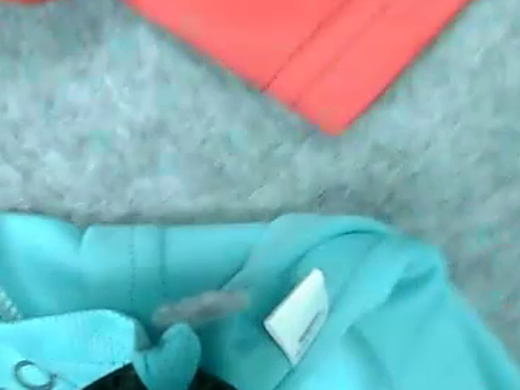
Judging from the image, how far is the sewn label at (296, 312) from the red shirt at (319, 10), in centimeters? 6.3 cm
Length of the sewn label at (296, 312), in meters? 0.016 m
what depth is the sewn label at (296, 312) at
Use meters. 0.144 m
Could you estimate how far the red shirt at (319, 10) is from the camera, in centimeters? 13.1 cm
